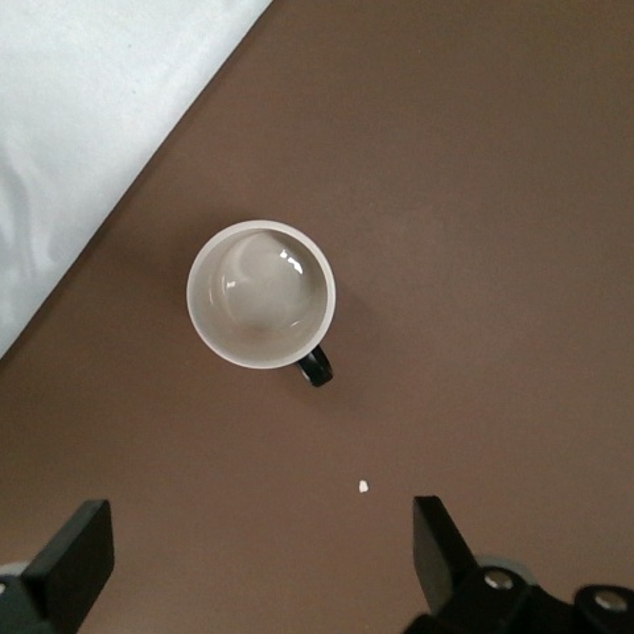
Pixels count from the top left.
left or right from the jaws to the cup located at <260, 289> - left
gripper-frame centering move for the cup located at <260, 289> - left by 0.6 in, up by 2.1 in
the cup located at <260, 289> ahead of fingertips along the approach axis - 10.0 in
